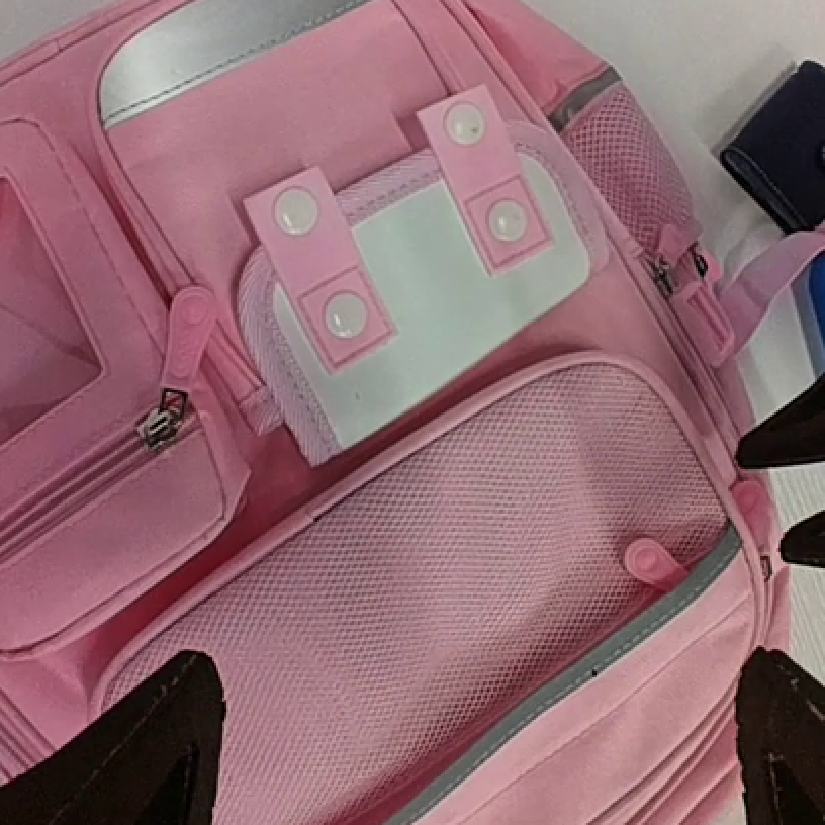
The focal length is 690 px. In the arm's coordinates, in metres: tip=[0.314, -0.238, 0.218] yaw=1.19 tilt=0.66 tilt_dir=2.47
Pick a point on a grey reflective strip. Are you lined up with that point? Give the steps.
Grey reflective strip: at (259, 11)
Going straight down, the gripper lands at: (414, 580)
Offset right in the picture: about -0.059 m
Offset up in the picture: about 0.184 m
Picture right, in the arm's axes = (cos(yaw), sin(yaw)) = (cos(1.19), sin(1.19)) = (0.372, 0.928)
Picture up, in the arm's axes = (-sin(yaw), cos(yaw)) = (-0.928, 0.372)
Move = offset right * picture right + offset up * picture up = -0.059 * (0.372, 0.928) + 0.184 * (-0.928, 0.372) = (-0.193, 0.014) m
Target = tip + move = (0.314, -0.238) + (-0.193, 0.014) = (0.121, -0.224) m
Length of the move = sqrt((-0.193)^2 + 0.014^2) = 0.194 m
Lined up (within 0.02 m)? 0.194 >= 0.02, so no
